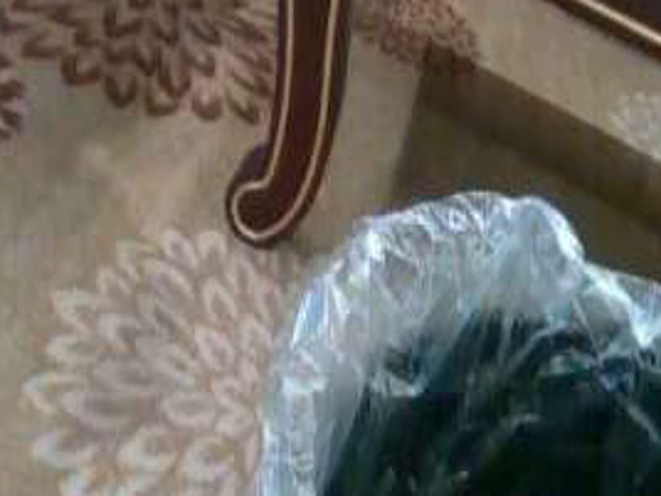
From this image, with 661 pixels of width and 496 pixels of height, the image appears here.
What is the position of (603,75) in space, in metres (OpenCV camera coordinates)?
(0.505, -0.239, 1.604)

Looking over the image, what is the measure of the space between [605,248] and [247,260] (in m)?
0.565

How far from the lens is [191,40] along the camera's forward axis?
3.739ft

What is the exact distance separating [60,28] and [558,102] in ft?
2.780

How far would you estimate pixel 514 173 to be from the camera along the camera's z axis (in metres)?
1.236

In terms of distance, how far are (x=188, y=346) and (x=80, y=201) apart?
190 millimetres

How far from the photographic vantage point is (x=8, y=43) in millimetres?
990

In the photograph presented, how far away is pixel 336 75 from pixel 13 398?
0.400 metres

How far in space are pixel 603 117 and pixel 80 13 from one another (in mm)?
899

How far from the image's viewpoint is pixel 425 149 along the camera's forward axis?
1.184m

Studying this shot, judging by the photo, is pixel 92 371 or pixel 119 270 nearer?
pixel 92 371

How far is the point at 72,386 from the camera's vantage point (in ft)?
2.262

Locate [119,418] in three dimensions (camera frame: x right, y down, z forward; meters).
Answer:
(-0.188, 0.113, 0.687)

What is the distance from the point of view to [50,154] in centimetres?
88.6

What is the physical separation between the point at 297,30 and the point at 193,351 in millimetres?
259

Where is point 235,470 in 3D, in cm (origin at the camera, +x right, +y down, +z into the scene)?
(-8.5, 14.8, 69.7)

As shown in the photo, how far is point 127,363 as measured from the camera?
730 mm

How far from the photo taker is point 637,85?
1.634 metres

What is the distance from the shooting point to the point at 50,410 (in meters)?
0.664
